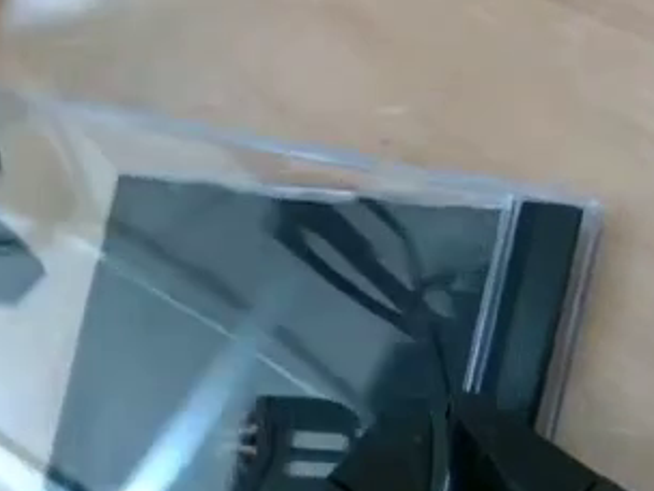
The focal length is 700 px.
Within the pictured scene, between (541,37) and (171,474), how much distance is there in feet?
0.409

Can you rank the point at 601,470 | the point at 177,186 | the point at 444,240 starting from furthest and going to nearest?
the point at 177,186, the point at 444,240, the point at 601,470

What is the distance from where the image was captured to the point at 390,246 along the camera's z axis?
0.134m

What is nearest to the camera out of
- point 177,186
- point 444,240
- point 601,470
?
point 601,470

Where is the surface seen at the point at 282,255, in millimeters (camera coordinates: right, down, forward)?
(-9, 2, 152)

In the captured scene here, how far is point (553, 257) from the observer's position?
0.365ft

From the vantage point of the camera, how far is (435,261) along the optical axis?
0.126 meters

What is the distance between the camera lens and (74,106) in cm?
23.3

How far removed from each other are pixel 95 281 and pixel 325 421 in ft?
0.308

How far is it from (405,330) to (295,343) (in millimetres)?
27

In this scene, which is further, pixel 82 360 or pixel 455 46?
pixel 82 360

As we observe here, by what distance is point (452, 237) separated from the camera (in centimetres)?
12.5

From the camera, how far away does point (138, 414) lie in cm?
17.6

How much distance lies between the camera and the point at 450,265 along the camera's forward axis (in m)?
0.124

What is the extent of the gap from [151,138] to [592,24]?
12.3 centimetres

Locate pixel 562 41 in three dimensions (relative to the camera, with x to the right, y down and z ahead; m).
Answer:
(0.042, -0.036, 0.124)

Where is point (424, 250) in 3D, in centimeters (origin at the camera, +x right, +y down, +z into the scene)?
(1.8, 0.1, 12.8)

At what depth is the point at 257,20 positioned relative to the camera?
184 mm

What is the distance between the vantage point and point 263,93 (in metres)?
0.176

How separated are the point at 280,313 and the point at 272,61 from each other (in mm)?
66

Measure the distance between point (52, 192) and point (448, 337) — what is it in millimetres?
157

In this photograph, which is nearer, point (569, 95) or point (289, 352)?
point (569, 95)
